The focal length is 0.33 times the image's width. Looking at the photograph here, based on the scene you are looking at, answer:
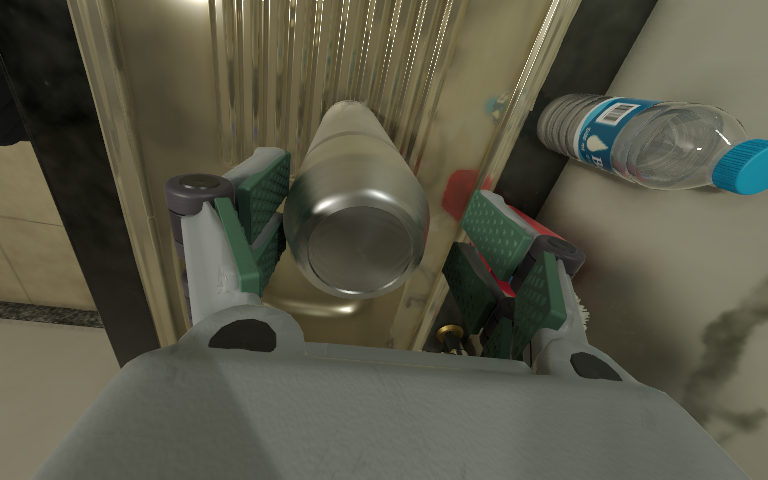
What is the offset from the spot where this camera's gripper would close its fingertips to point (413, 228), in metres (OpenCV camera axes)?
(0.014, 0.001, -0.024)

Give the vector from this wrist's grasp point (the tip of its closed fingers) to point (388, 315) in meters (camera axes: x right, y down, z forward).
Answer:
(0.012, 0.150, 0.399)

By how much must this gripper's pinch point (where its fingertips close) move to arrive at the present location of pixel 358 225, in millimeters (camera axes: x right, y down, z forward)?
(-6, 0, -28)

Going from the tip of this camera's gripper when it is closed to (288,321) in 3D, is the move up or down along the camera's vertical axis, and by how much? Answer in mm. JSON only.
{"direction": "down", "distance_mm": 17}

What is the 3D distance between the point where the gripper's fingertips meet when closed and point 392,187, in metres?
0.032

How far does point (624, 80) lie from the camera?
0.972 feet

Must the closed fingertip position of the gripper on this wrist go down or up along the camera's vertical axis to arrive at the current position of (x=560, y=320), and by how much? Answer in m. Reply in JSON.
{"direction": "down", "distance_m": 0.023}

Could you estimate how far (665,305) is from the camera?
0.227m

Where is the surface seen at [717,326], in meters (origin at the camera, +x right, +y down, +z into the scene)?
(0.237, 0.061, 0.195)

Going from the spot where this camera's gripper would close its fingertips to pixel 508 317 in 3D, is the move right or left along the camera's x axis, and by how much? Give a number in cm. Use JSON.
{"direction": "right", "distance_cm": 5.0}

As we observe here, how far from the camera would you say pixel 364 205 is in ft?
0.318

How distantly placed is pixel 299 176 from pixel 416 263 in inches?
2.35

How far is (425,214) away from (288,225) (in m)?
0.056

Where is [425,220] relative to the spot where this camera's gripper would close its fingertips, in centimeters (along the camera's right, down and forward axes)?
(2.0, -0.3, -1.5)

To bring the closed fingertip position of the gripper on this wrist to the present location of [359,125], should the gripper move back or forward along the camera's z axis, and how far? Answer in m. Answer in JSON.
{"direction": "forward", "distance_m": 0.035}

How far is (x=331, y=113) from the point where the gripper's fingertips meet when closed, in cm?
15.7

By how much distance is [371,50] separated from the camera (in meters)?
0.284

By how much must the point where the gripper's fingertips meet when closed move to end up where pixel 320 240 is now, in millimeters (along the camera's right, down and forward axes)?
(-21, 5, -26)

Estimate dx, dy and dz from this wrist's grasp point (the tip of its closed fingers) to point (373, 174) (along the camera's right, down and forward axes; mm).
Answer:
(-1, -19, -27)

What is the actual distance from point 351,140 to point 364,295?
0.071 m
